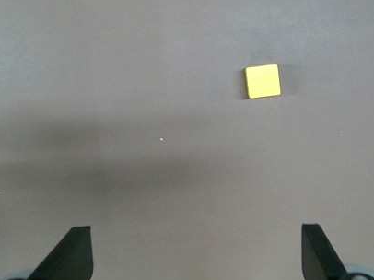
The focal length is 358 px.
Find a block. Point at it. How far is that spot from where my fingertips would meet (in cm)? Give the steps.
Where the fingertips would meet: pixel (197, 231), depth: about 16.4 cm
Block: pixel (262, 79), depth: about 57.4 cm
Ahead = object depth - fingertip depth = 57.4 - 16.4 = 41.0 cm
Right of the fingertips: about 7.7 cm
Down from the fingertips: about -9.5 cm
Distance = sqrt(ahead^2 + right^2 + down^2) = sqrt(41.0^2 + 7.7^2 + (-9.5)^2) = 42.8 cm
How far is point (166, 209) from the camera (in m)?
0.634
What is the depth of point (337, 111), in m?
0.610
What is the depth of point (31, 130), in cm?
62.7
